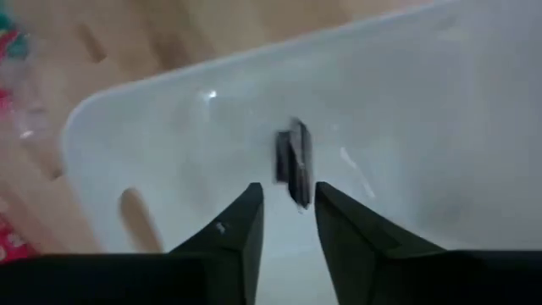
- How far is the fingertip position from the white bin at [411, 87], in cm?
- 10.4 centimetres.
